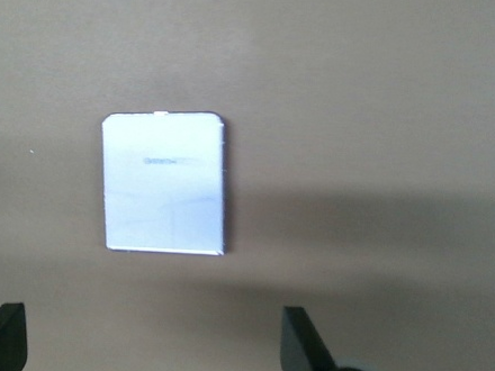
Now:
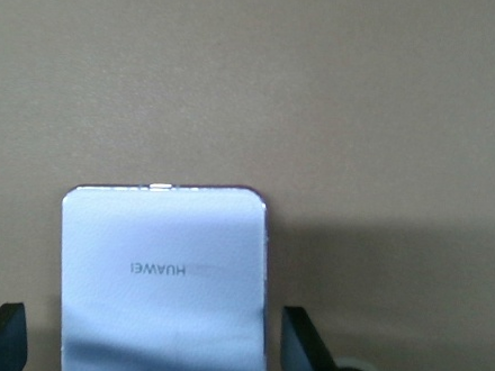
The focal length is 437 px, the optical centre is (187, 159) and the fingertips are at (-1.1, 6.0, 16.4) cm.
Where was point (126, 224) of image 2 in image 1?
[140, 134]
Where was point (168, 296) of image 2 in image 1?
[166, 177]
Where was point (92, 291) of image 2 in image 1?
[122, 175]
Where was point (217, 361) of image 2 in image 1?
[195, 213]
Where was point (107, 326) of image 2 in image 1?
[131, 195]
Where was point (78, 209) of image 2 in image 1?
[111, 127]
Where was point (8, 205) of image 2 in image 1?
[68, 128]
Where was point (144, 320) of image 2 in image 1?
[153, 191]
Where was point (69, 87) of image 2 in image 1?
[103, 52]
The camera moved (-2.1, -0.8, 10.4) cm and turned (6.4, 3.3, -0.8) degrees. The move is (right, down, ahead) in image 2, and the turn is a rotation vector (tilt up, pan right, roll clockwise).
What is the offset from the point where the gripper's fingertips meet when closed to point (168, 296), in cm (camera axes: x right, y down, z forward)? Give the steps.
Match in image 1: (166, 177)
Lens distortion: small
With the camera's turn undone = (166, 177) rotated by (-6.4, -3.3, 0.8) degrees = (140, 226)
Shift in y = 226 - 296 = -70 px
Pixels from centre = 226 - 159 = 67 px
Depth = (focal length * move down - pixels from centre * move ahead) / shift = (437 * (-0.8) - 67 * 10.4) / (-70) = (-349.6 - 696.8) / (-70) = -1046.4 / (-70) = 14.9 cm
Right of the camera = (x - centre x) * depth / focal length = (168 - 187) * 14.9 / 437 = -0.6 cm
Down from the camera = (y - centre y) * depth / focal length = (296 - 159) * 14.9 / 437 = 4.7 cm
Offset = (right, down, depth) - fingertips = (-0.6, 4.7, 14.9) - (-1.1, 6.0, 16.4) = (0.5, -1.3, -1.5) cm
Between the fingers? maybe
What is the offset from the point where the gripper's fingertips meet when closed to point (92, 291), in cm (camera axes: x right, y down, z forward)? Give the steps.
Match in image 1: (122, 175)
Lens distortion: small
With the camera's turn undone = (122, 175) rotated by (-6.4, -3.3, 0.8) degrees = (95, 224)
Shift in y = 224 - 291 = -67 px
Pixels from centre = 224 - 159 = 65 px
Depth = (focal length * move down - pixels from centre * move ahead) / shift = (437 * (-0.8) - 65 * 10.4) / (-67) = (-349.6 - 676) / (-67) = -1025.6 / (-67) = 15.3 cm
Right of the camera = (x - centre x) * depth / focal length = (92 - 187) * 15.3 / 437 = -3.3 cm
Down from the camera = (y - centre y) * depth / focal length = (291 - 159) * 15.3 / 437 = 4.6 cm
Offset = (right, down, depth) - fingertips = (-3.3, 4.6, 15.3) - (-1.1, 6.0, 16.4) = (-2.2, -1.4, -1.1) cm
Between the fingers? maybe
